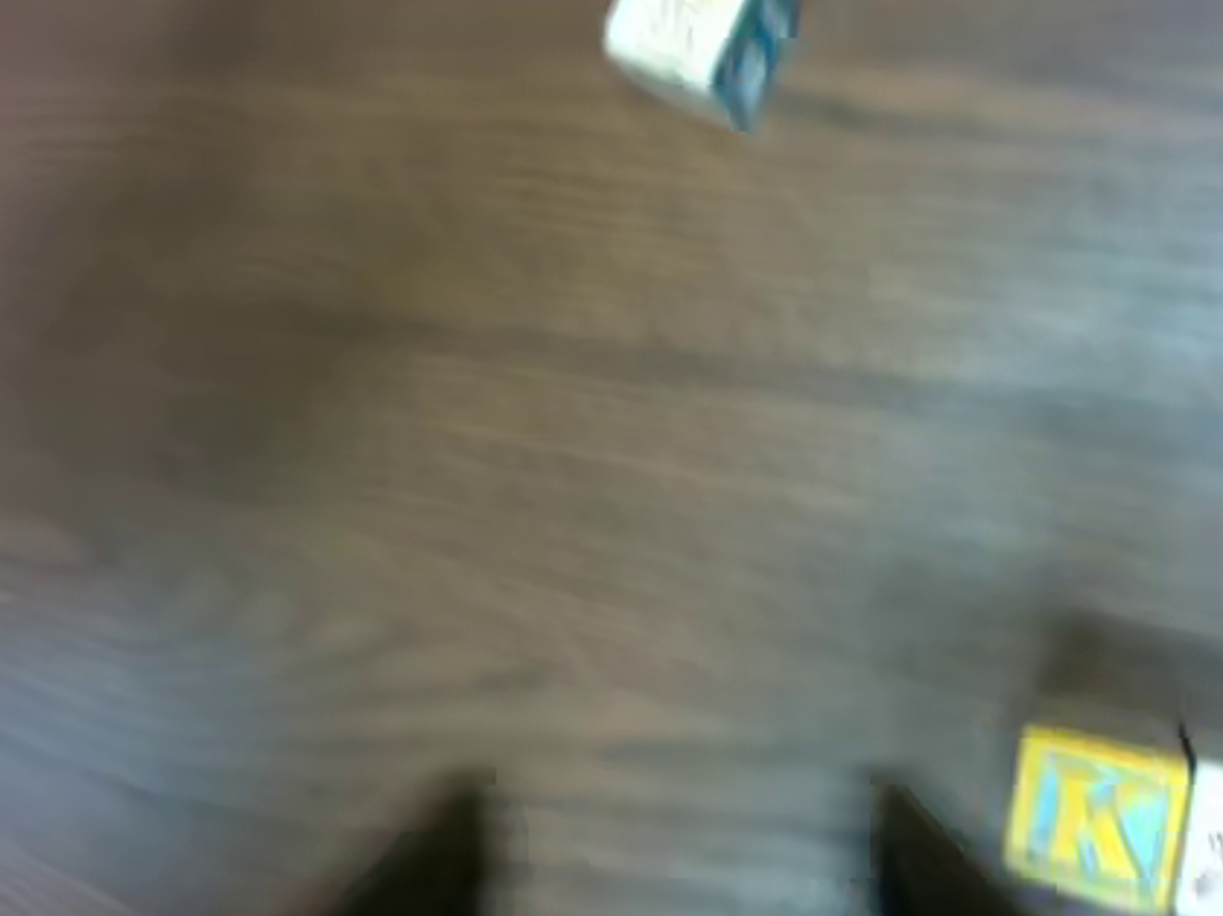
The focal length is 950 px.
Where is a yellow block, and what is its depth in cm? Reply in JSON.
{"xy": [1101, 792], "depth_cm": 17.9}
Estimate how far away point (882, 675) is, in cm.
22.6
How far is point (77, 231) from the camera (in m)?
0.337
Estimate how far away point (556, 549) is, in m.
0.260
